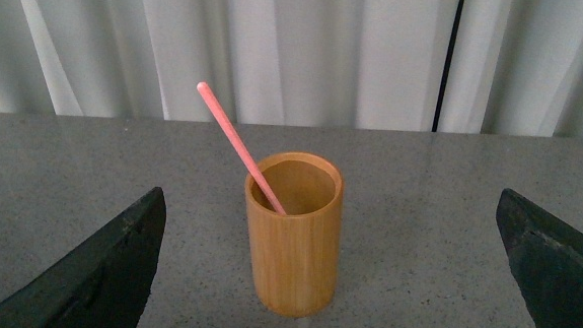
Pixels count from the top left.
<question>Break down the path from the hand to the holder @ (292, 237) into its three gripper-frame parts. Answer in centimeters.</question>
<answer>left 0.7 centimetres; down 16.6 centimetres; forward 13.9 centimetres</answer>
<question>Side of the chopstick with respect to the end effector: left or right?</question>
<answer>left</answer>
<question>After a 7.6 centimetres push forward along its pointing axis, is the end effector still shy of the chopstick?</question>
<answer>yes</answer>
